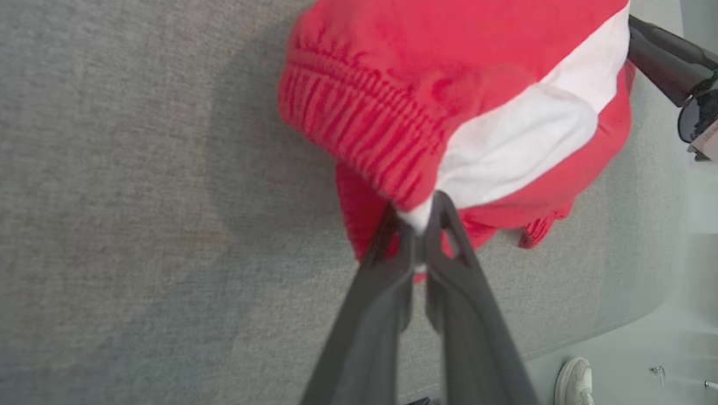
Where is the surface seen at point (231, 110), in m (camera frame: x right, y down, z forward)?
(-0.038, -0.027, 0.130)

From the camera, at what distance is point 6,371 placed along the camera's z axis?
0.110 meters

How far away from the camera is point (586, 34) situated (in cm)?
20.0

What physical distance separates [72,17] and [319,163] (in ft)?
0.255

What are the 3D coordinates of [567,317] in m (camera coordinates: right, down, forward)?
(0.154, 0.085, 0.303)

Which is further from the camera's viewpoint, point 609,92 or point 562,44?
point 609,92

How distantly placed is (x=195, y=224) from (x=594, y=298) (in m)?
0.315

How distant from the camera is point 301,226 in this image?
0.494 ft

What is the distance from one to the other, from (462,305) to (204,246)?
0.286 ft

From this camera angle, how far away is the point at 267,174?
0.140m

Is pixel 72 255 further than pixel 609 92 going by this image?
No

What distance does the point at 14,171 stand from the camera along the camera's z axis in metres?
0.103

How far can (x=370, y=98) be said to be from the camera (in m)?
0.091

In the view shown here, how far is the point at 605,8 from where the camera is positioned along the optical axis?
0.702 feet

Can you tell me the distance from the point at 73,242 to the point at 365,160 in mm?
78

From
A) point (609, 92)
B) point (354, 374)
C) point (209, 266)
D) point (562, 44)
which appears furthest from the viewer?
point (609, 92)

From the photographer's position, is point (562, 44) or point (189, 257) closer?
point (189, 257)

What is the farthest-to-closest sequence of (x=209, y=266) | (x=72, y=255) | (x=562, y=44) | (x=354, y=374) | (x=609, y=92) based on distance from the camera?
(x=609, y=92) > (x=562, y=44) > (x=209, y=266) > (x=72, y=255) > (x=354, y=374)

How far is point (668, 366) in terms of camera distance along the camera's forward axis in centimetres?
158.6

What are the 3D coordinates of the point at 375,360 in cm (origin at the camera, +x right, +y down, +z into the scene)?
(0.3, 2.4, 6.6)

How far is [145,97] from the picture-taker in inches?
4.56

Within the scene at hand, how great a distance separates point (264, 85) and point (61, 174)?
0.058 meters

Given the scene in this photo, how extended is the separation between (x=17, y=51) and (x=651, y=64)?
323 millimetres
